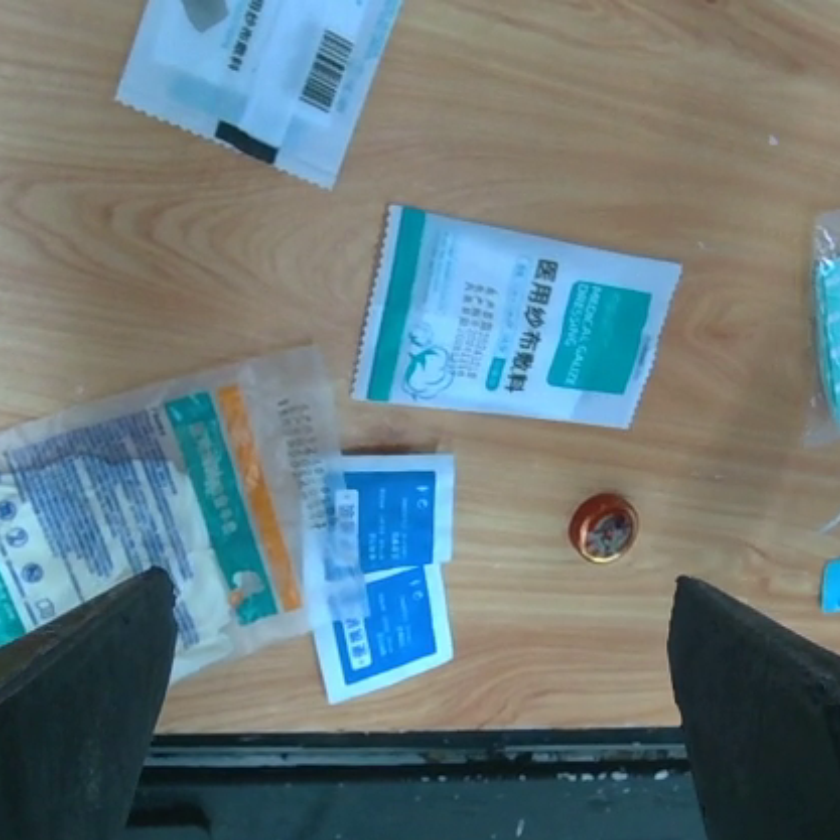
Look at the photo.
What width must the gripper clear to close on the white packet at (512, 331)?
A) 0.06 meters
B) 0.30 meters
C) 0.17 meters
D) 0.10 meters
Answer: A) 0.06 meters
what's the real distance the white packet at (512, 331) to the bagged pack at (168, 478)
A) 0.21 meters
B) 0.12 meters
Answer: B) 0.12 meters
